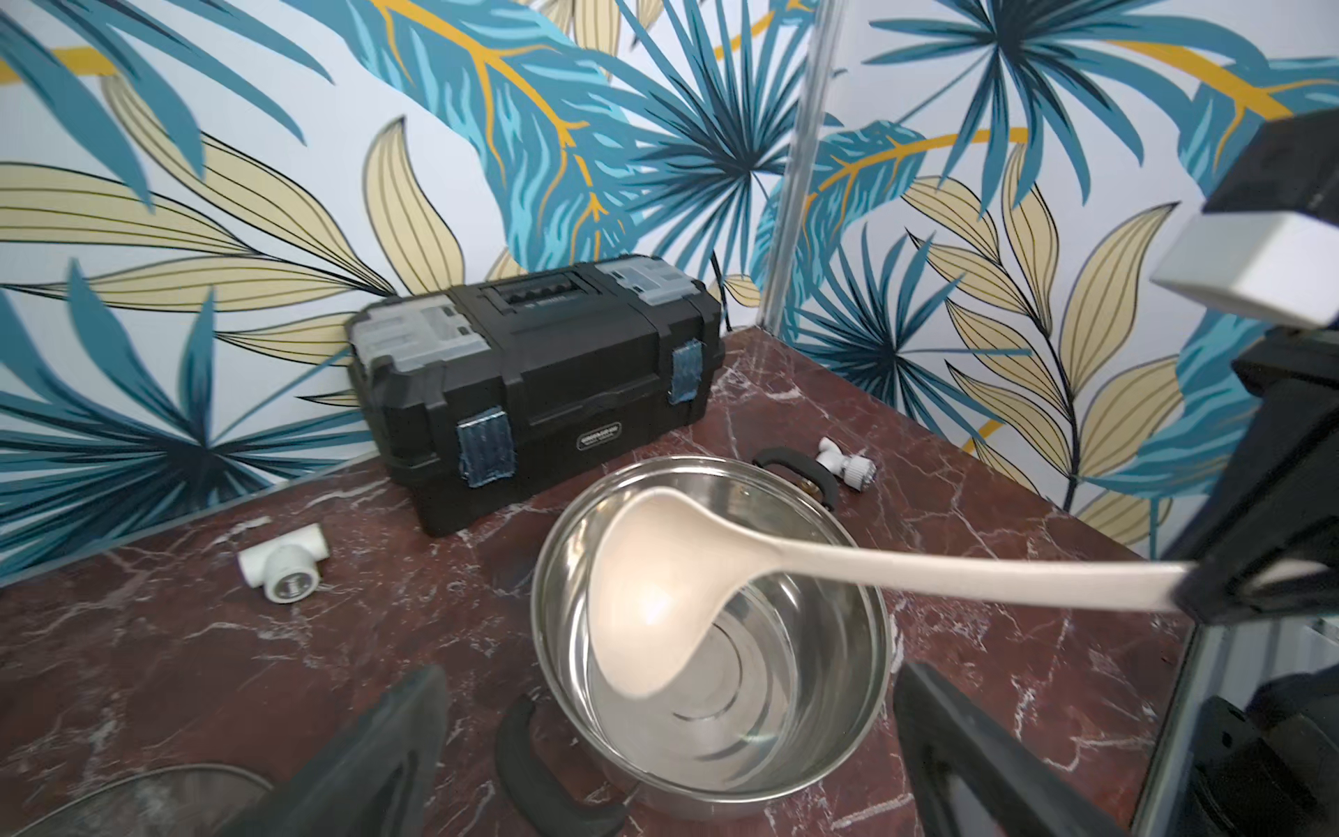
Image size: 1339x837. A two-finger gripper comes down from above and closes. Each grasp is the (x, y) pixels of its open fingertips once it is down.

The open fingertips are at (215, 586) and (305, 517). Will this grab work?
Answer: No

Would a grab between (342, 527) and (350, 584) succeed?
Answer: No

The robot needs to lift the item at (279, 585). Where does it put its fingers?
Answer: [[243, 603], [342, 544]]

